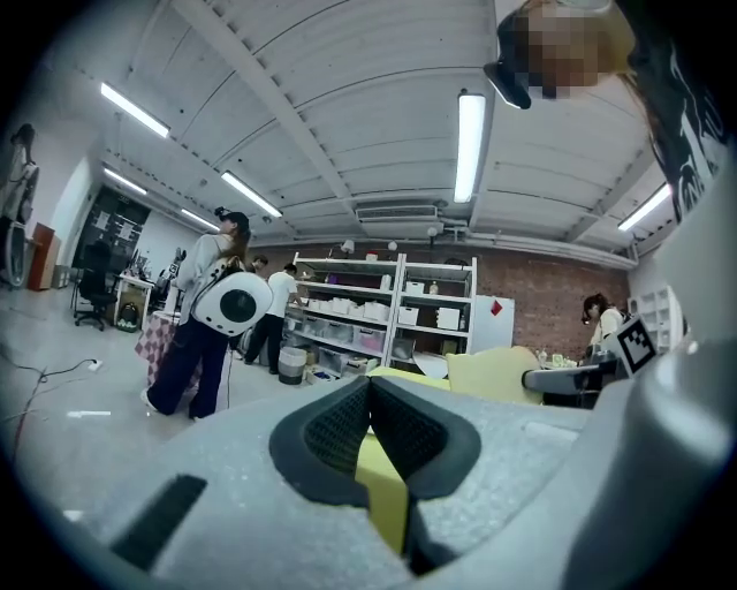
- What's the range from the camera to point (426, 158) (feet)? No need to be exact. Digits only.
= 6
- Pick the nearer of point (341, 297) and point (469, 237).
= point (469, 237)
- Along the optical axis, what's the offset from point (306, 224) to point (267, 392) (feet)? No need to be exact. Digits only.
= -7
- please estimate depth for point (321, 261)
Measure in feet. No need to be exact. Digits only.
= 10
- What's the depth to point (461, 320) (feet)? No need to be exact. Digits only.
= 7
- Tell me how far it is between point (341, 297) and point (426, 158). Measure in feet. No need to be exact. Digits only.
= 9
